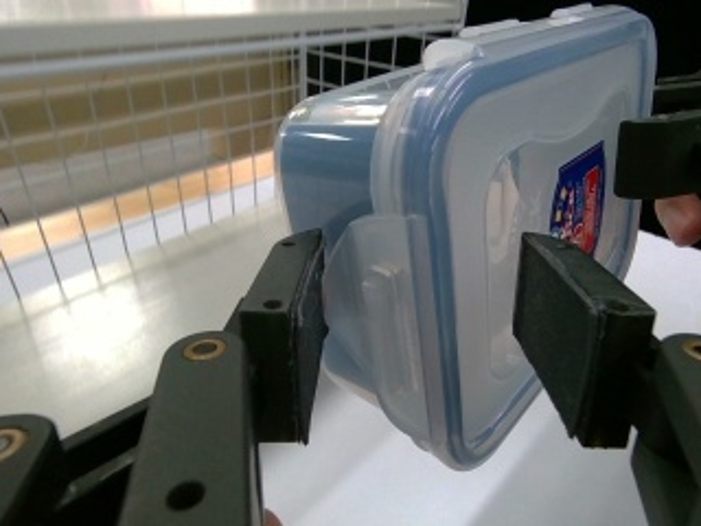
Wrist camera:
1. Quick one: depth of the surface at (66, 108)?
Around 1.398 m.
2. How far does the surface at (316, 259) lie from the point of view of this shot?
Roughly 0.096 m from the viewpoint.
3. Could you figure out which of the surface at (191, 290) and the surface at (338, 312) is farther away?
The surface at (191, 290) sits farther back.
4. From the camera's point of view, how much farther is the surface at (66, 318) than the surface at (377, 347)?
The gap is 0.219 m.
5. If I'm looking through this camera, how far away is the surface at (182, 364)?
It's about 0.068 m away.
